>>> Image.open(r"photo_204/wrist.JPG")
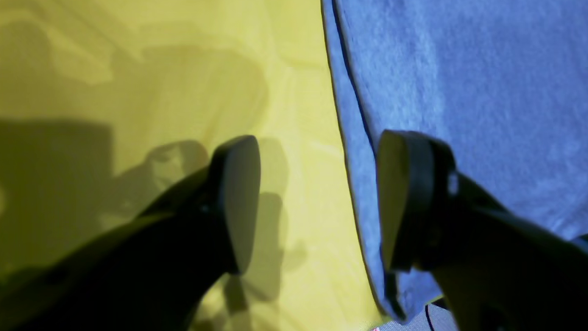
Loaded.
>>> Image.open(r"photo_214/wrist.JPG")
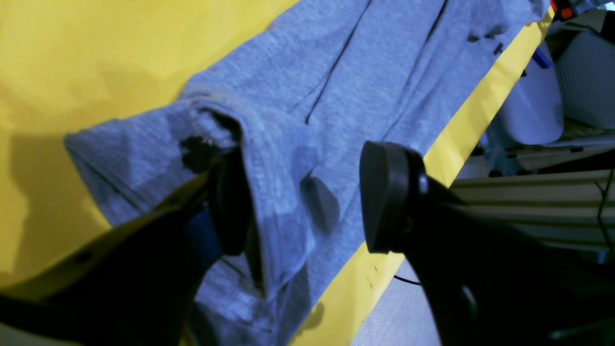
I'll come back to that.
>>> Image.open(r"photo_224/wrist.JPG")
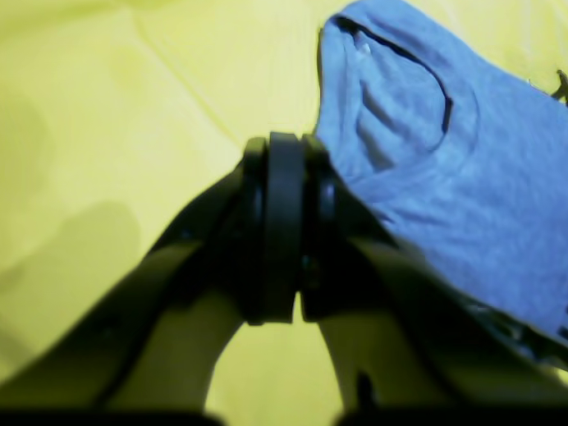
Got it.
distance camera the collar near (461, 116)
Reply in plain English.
Looking through the camera, the collar near (461, 116) is about 0.352m away.

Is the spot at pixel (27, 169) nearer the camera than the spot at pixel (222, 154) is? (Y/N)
Y.

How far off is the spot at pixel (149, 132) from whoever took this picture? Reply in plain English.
From the viewpoint of this photo, the spot at pixel (149, 132) is 0.254m away.

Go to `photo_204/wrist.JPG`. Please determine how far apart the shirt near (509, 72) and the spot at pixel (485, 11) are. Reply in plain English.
A string stretched from the shirt near (509, 72) to the spot at pixel (485, 11) would measure 0.054m.

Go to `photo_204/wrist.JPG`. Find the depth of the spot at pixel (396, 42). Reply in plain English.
The spot at pixel (396, 42) has a depth from the camera of 0.228m.

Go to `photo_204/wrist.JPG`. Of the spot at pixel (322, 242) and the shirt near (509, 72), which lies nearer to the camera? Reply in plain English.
Checking the spot at pixel (322, 242) against the shirt near (509, 72), the one with less depth is the spot at pixel (322, 242).

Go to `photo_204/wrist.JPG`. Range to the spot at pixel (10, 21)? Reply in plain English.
Measured from the camera, the spot at pixel (10, 21) is 0.172m away.

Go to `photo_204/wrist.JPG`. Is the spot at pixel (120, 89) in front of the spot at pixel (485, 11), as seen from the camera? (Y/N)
Y.

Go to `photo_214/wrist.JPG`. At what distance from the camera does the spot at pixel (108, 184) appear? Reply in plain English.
The spot at pixel (108, 184) sits 0.123m from the camera.

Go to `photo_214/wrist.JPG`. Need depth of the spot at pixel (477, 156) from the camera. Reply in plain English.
Measured from the camera, the spot at pixel (477, 156) is 1.431m away.

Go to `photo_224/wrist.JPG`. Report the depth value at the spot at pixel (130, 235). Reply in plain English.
The spot at pixel (130, 235) lies at roughly 0.234m from the camera.

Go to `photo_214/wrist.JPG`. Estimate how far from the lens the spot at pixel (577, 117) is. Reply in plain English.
The spot at pixel (577, 117) sits 1.094m from the camera.

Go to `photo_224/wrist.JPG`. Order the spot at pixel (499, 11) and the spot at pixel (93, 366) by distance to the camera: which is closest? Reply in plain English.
The nearer to the camera, of the spot at pixel (499, 11) and the spot at pixel (93, 366), is the spot at pixel (93, 366).

